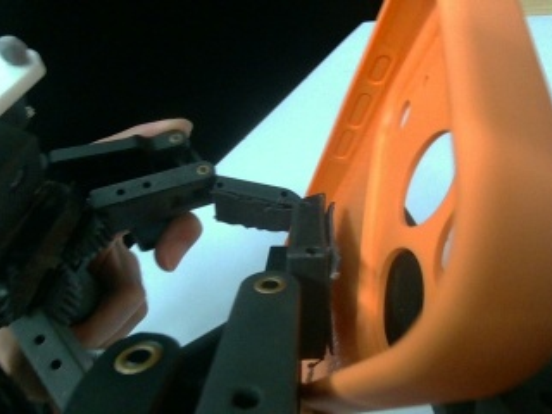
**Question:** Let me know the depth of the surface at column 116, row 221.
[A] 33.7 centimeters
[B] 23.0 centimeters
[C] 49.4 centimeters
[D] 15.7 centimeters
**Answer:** [D] 15.7 centimeters

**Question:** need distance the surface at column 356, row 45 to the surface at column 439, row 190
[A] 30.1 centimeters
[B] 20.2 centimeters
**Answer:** [A] 30.1 centimeters

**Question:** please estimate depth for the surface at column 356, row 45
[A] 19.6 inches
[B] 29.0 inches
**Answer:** [A] 19.6 inches

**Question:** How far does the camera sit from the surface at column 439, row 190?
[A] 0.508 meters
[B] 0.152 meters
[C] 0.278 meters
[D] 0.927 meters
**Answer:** [C] 0.278 meters

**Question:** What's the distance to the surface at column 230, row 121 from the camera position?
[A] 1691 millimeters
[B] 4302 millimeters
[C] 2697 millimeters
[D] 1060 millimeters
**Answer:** [D] 1060 millimeters

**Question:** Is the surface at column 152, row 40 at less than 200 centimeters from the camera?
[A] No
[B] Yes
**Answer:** [B] Yes

